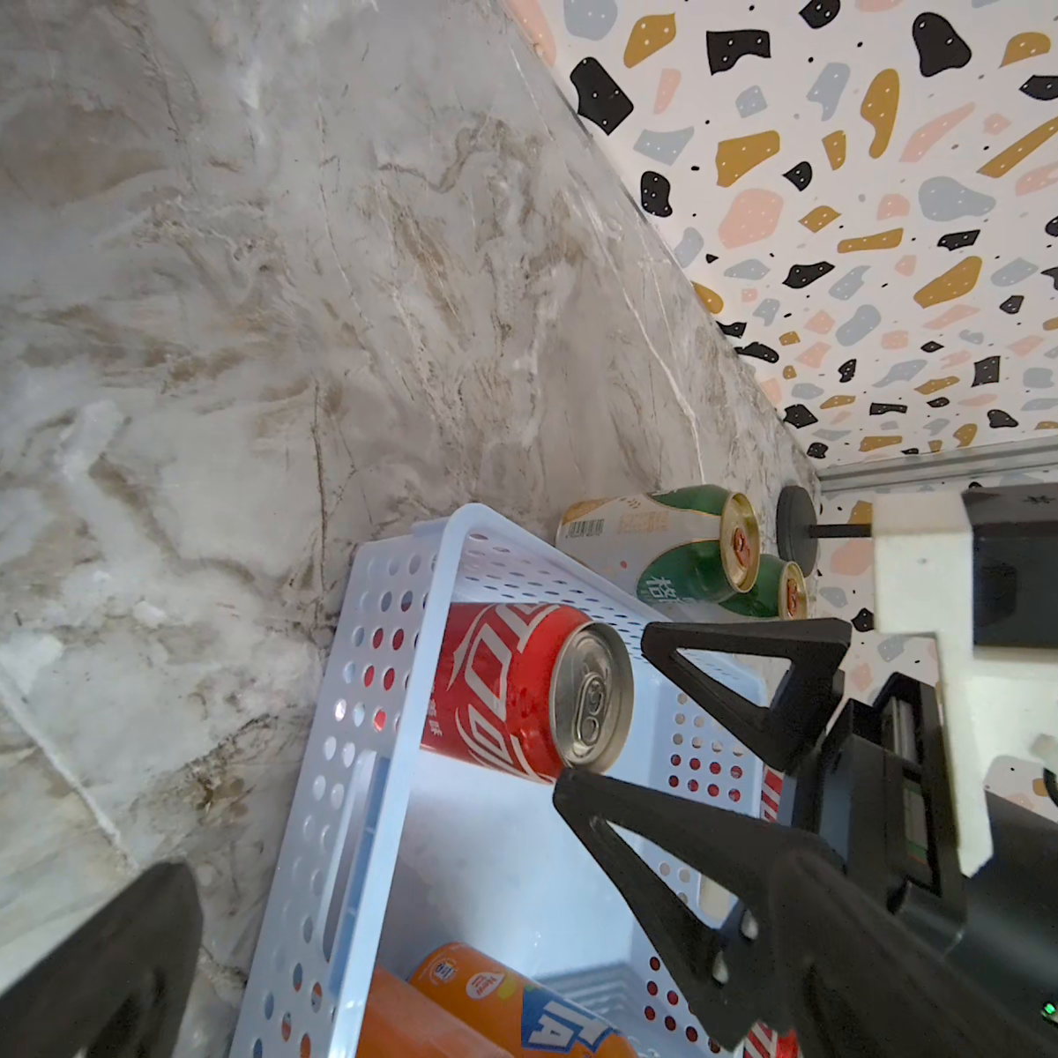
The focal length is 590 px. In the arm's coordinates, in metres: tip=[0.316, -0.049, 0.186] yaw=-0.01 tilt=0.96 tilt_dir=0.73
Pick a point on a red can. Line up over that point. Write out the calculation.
Red can: pixel (531, 707)
Going straight down, the gripper lands at: (133, 744)
Error right in the image ~ 0.092 m
Error up in the image ~ 0.012 m
Image right, in the arm's axes = (cos(yaw), sin(yaw)) = (cos(-0.01), sin(-0.01)) = (1.000, -0.010)
Image up, in the arm's axes = (-sin(yaw), cos(yaw)) = (0.010, 1.000)
Move = error right * image right + error up * image up = 0.092 * (1.000, -0.010) + 0.012 * (0.010, 1.000) = (0.092, 0.011) m
Goal = tip + move = (0.316, -0.049) + (0.092, 0.011) = (0.408, -0.038) m
Length of the move = sqrt(0.092**2 + 0.011**2) = 0.093 m
Lined up to begin with (within 0.02 m)? 0.093 >= 0.02, so no
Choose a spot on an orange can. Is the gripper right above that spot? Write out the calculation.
Orange can: pixel (495, 1001)
Going straight down, the gripper lands at: (133, 744)
Error right in the image ~ 0.134 m
Error up in the image ~ -0.115 m
Image right, in the arm's axes = (cos(yaw), sin(yaw)) = (cos(-0.01), sin(-0.01)) = (1.000, -0.010)
Image up, in the arm's axes = (-sin(yaw), cos(yaw)) = (0.010, 1.000)
Move = error right * image right + error up * image up = 0.134 * (1.000, -0.010) + (-0.115) * (0.010, 1.000) = (0.133, -0.116) m
Goal = tip + move = (0.316, -0.049) + (0.133, -0.116) = (0.449, -0.165) m
Length of the move = sqrt(0.133**2 + (-0.116)**2) = 0.176 m
Lined up (within 0.02 m)? 0.176 >= 0.02, so no
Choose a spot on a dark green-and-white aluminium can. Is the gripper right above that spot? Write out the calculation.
Dark green-and-white aluminium can: pixel (672, 545)
Going straight down, the gripper lands at: (133, 744)
Error right in the image ~ 0.237 m
Error up in the image ~ 0.079 m
Image right, in the arm's axes = (cos(yaw), sin(yaw)) = (cos(-0.01), sin(-0.01)) = (1.000, -0.010)
Image up, in the arm's axes = (-sin(yaw), cos(yaw)) = (0.010, 1.000)
Move = error right * image right + error up * image up = 0.237 * (1.000, -0.010) + 0.079 * (0.010, 1.000) = (0.238, 0.077) m
Goal = tip + move = (0.316, -0.049) + (0.238, 0.077) = (0.554, 0.028) m
Length of the move = sqrt(0.238**2 + 0.077**2) = 0.250 m
Lined up (within 0.02 m)? 0.250 >= 0.02, so no
